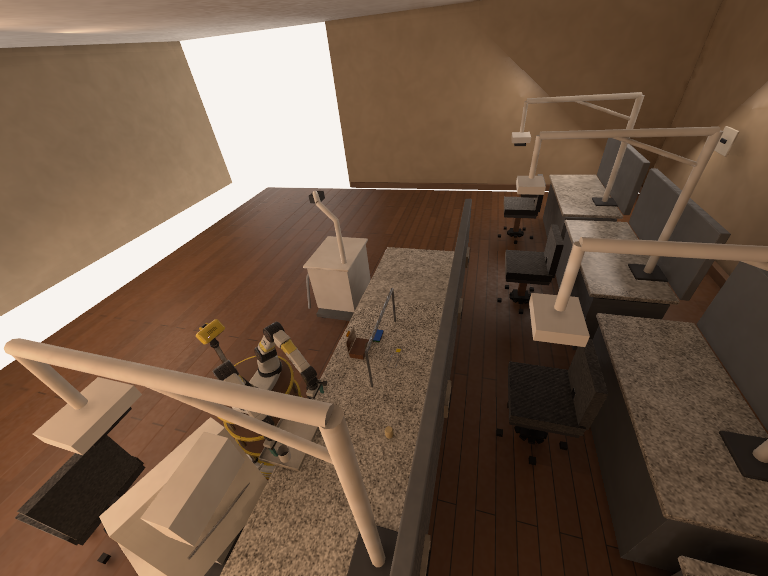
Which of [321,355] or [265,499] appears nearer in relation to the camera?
[265,499]

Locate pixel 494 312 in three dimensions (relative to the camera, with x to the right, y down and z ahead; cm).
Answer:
(137.2, 30.4, 400.7)

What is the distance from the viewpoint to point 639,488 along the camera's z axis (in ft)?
6.424

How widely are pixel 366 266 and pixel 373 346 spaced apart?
1719 millimetres

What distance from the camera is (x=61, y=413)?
1347 millimetres

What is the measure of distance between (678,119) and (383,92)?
520.0 cm

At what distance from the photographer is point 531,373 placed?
2.568 metres

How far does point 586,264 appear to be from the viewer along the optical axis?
333.0 centimetres

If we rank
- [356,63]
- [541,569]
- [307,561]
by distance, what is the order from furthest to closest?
[356,63], [541,569], [307,561]

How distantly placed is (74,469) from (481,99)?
23.937ft

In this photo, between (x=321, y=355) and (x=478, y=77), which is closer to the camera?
(x=321, y=355)

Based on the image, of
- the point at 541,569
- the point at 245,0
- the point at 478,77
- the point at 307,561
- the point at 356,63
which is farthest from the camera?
the point at 356,63

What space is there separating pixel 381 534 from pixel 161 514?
1.007 m

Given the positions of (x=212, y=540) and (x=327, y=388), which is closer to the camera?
(x=212, y=540)

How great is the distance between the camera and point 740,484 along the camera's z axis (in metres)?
1.694

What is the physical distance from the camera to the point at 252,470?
1866 millimetres

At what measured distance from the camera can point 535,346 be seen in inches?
138.88

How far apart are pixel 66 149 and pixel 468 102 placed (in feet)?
23.377

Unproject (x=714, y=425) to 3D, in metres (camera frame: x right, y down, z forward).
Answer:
(1.990, 0.828, 1.944)

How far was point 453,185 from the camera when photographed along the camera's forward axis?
7225mm

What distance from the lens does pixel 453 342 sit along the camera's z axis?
2349mm

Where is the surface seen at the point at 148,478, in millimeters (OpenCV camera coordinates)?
(-1132, 915, 1551)

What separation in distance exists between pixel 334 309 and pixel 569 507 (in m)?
2.906
